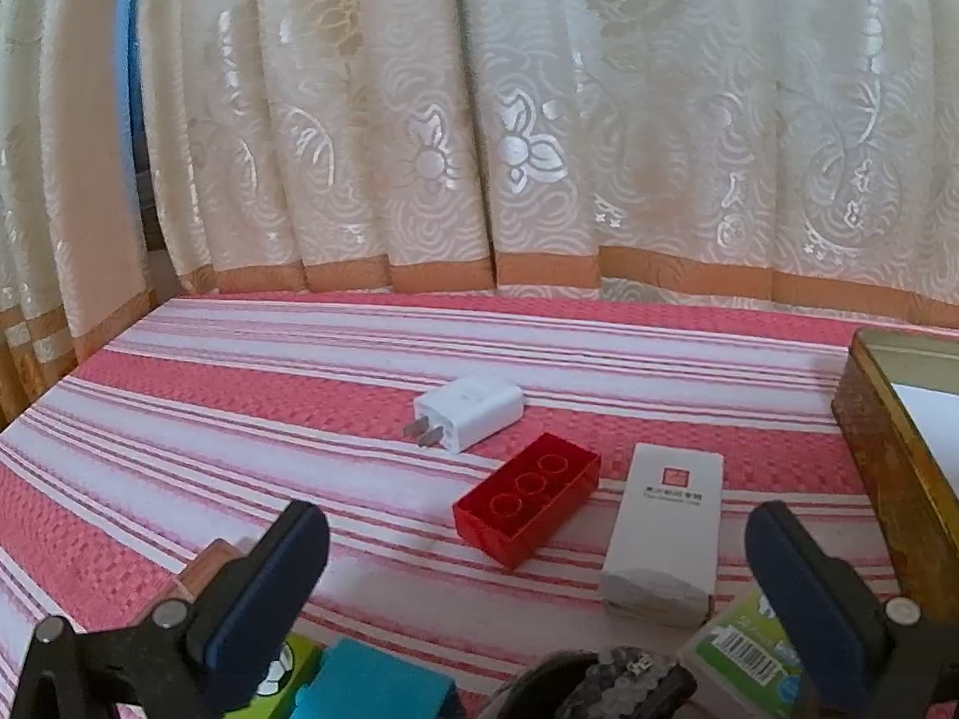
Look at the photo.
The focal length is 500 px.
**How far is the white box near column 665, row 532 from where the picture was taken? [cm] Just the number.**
17.3

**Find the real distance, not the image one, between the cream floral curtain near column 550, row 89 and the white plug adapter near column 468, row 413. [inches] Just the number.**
9.5

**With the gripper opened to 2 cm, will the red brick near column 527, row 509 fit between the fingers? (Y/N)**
N

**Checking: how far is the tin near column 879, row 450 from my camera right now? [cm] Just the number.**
20.6

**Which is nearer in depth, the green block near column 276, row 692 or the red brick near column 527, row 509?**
green block

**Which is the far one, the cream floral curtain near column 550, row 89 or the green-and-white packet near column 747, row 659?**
cream floral curtain

